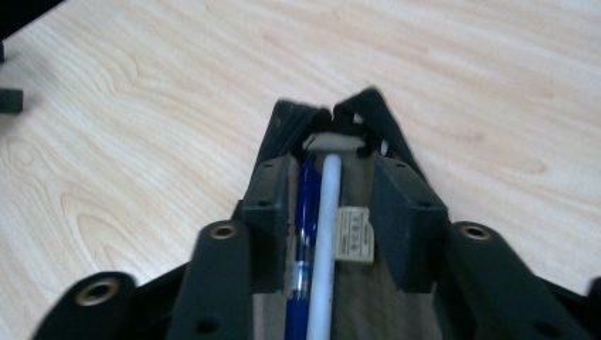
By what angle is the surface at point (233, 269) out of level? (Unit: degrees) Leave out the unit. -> 42
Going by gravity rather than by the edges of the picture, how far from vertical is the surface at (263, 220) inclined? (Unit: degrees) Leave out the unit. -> 47
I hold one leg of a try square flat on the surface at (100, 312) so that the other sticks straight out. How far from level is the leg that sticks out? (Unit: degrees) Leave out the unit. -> 45
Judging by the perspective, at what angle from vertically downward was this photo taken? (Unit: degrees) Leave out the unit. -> 29
